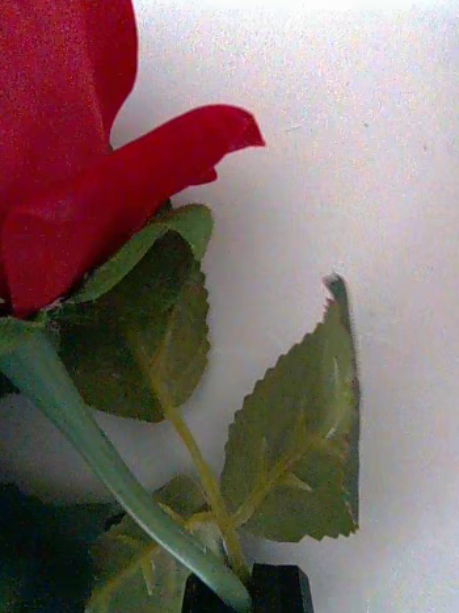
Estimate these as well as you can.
Q: Say whether the spot at x=420, y=435 is located less than 200 millimeters from the camera that shot this.
(a) No
(b) Yes
A: b
Q: What distance separates the spot at x=420, y=435 from the spot at x=437, y=437? I need it in millimetres.
A: 4 millimeters
Q: Depth of the spot at x=436, y=555 from the viewer?
(a) 52 millimeters
(b) 106 millimeters
A: b
